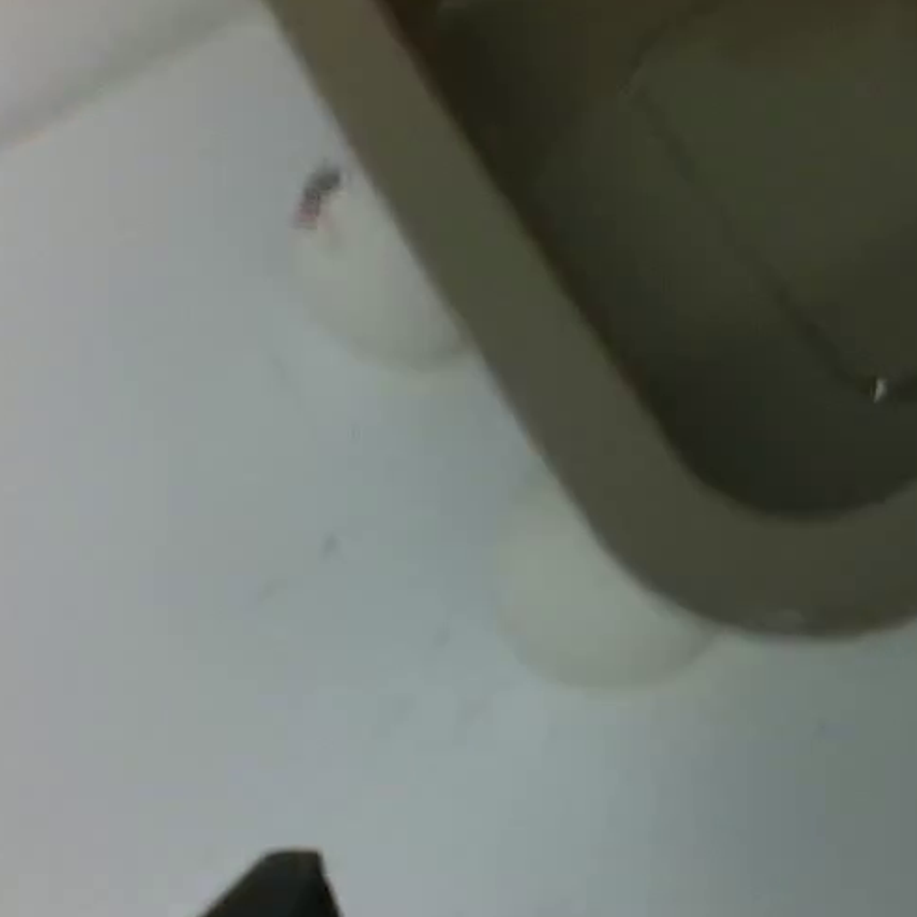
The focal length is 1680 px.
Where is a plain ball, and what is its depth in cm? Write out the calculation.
Position in the image: (600, 635)
Opposite edges: (502, 536), (656, 681)
Size in pixels = √((656 - 502)² + (681 - 536)²) = 212 px
Real size ≈ 4.1 cm
Distance from the camera = focal length · real size / size in pixels = 1680 · 4.1 / 212 = 32.5 cm
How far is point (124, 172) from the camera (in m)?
0.382
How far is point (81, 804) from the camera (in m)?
0.315
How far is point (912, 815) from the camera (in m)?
0.299
